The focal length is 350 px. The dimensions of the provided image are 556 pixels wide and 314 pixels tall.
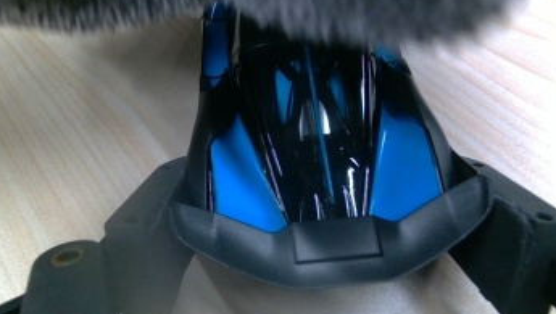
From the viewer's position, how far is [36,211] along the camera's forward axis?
111 mm

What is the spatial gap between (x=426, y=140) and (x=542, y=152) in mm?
70

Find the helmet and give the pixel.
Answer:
(316, 150)

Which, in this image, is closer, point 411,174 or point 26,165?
point 411,174

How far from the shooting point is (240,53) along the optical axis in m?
0.085

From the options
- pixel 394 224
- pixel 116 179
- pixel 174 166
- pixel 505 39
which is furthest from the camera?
pixel 505 39

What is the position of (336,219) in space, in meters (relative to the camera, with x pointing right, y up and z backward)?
(0.011, -0.011, -0.063)

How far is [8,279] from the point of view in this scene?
10.1 centimetres

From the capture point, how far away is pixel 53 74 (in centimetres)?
14.0

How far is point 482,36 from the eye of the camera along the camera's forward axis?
0.466 feet

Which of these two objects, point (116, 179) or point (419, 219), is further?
point (116, 179)

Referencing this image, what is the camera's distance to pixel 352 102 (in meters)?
0.077

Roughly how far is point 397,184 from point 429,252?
14 mm

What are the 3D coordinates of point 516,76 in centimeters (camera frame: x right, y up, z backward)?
(9.1, 3.1, -13.1)

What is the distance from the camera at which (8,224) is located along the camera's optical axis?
109 mm

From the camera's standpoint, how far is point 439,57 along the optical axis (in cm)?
13.7

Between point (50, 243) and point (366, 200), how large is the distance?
0.094m
